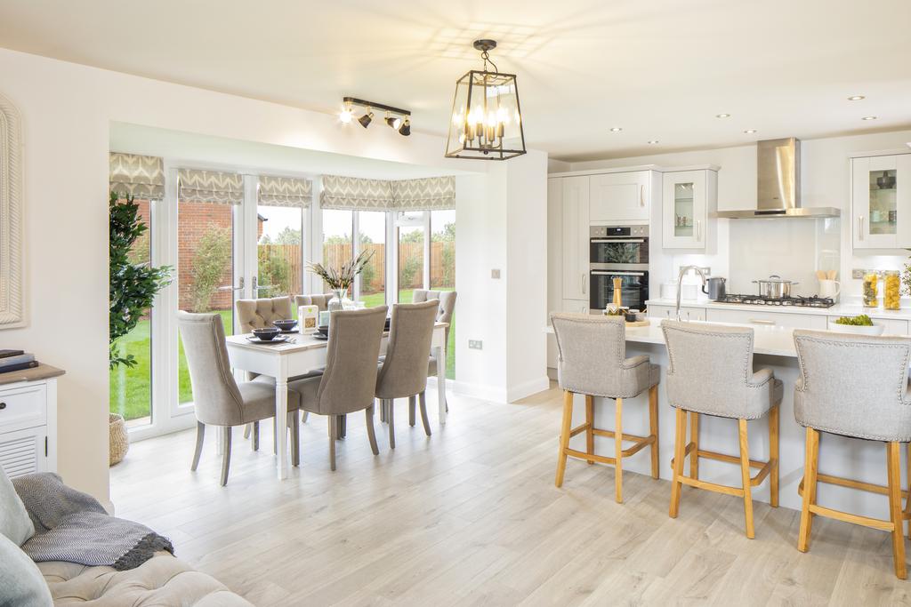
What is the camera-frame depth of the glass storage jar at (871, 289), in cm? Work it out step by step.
Opposite edges: (870, 272), (870, 307)
Physical size parallel to the image plane ≈ 29.7 cm
Apparent size = 307 - 272 = 35 px
Focal length ≈ 650 px
Depth = focal length · physical size / apparent size = 650 · 29.7 / 35 = 551.6 cm
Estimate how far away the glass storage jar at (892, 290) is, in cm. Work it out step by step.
Opposite edges: (892, 270), (891, 310)
Physical size parallel to the image plane ≈ 32.5 cm
Apparent size = √((892 - 891)² + (310 - 270)²) = 40 px
Depth = focal length · physical size / apparent size = 650 · 32.5 / 40 = 528.1 cm
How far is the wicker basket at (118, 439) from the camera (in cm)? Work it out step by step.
Opposite edges: (115, 413), (115, 465)
Physical size parallel to the image plane ≈ 34.9 cm
Apparent size = 465 - 413 = 52 px
Depth = focal length · physical size / apparent size = 650 · 34.9 / 52 = 436.2 cm
